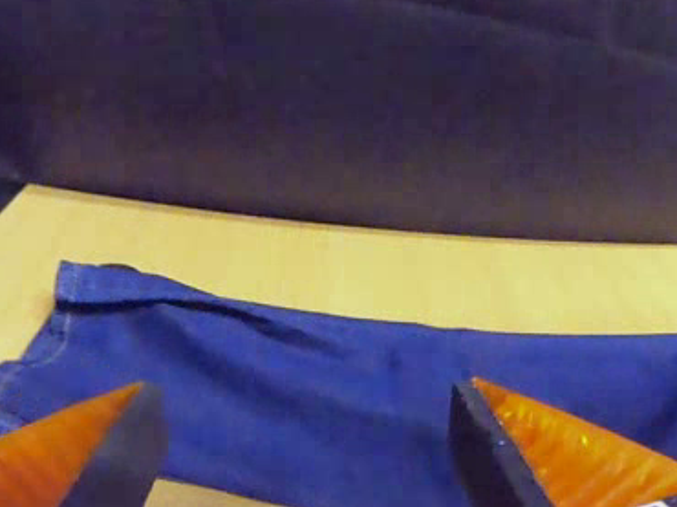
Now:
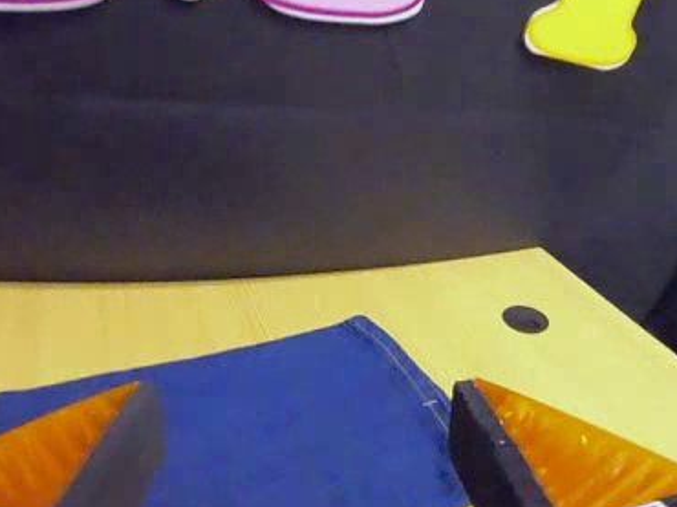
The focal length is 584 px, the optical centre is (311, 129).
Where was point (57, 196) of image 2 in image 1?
[576, 152]
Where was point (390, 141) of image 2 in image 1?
out of view
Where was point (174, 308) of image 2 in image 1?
[621, 269]
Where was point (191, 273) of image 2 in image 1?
[636, 237]
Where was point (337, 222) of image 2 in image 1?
out of view
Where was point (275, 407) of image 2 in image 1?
out of view
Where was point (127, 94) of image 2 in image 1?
[675, 62]
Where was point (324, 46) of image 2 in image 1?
out of view
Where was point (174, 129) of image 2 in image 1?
out of view
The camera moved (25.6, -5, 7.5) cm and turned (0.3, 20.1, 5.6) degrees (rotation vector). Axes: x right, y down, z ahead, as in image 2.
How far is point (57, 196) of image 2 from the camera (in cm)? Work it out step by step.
In image 1: (576, 152)
Lens distortion: too large to triangulate
Estimated depth ~ 43.3 cm
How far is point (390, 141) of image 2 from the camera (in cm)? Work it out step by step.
In image 1: out of view, so can't triangulate
Estimated depth ~ 50.5 cm
